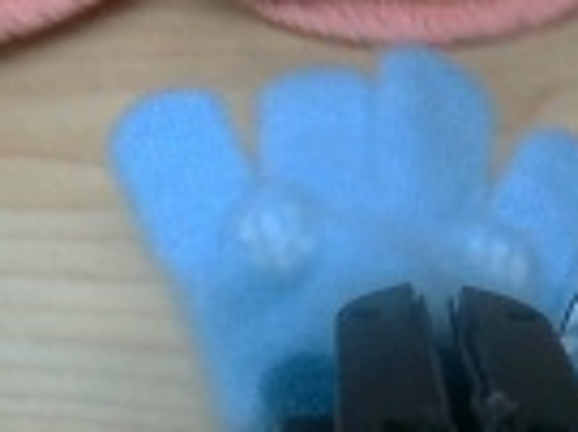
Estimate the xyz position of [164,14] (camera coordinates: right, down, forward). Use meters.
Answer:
(-0.028, -0.045, 0.221)

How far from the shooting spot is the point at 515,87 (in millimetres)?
193

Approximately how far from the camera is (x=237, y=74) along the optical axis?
0.206 meters

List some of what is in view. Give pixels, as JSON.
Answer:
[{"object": "blue glove", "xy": [400, 224]}]

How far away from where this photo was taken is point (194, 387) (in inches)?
6.41

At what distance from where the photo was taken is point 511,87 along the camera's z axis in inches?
7.59

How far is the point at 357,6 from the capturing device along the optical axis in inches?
7.99

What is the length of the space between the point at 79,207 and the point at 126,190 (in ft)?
0.037

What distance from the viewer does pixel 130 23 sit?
0.221 meters

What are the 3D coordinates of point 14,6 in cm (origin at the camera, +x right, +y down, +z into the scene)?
(-5.8, -4.4, 20.9)

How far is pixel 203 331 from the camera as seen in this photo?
164 mm

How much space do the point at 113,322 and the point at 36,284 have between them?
19mm

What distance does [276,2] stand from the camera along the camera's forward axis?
8.14 inches
